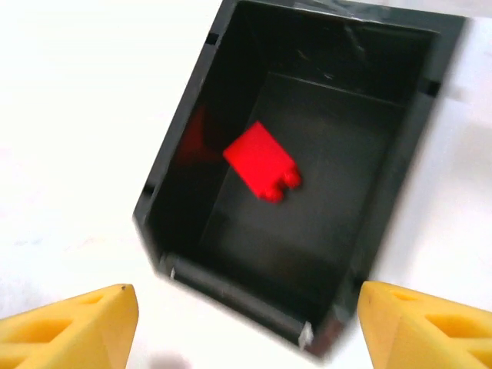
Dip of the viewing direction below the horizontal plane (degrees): 71 deg
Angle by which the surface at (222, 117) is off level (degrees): 87 deg
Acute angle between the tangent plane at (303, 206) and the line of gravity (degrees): 90 deg
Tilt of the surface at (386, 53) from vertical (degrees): 2 deg
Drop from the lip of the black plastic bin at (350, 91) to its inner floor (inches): 2.9 in
